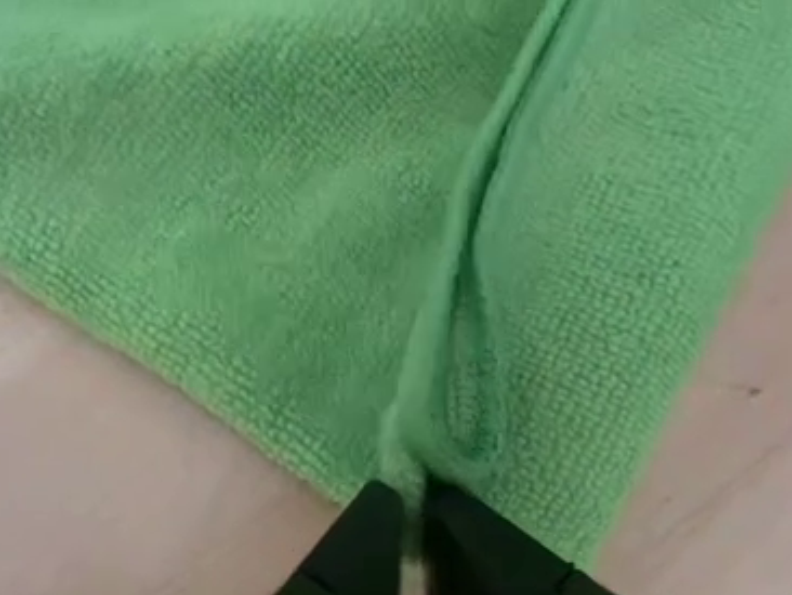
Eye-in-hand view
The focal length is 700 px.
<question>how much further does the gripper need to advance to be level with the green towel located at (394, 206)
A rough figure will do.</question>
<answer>Approximately 4 cm.</answer>
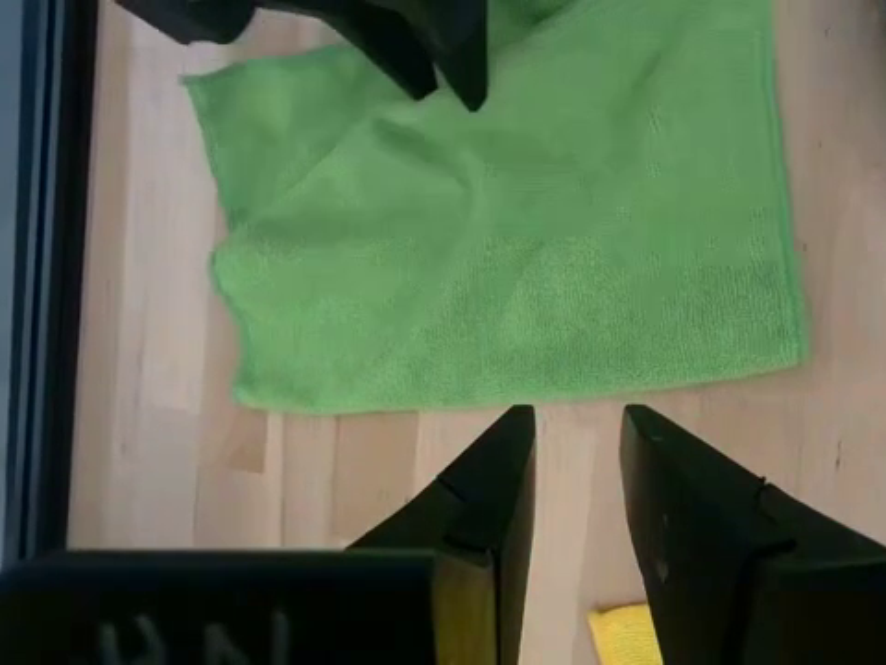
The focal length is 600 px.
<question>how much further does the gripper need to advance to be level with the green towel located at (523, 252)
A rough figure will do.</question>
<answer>Approximately 19 cm.</answer>
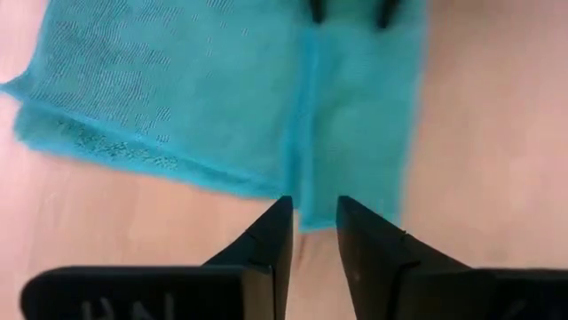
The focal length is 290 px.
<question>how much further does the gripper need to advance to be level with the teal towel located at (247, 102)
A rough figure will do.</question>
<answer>Approximately 7 cm.</answer>
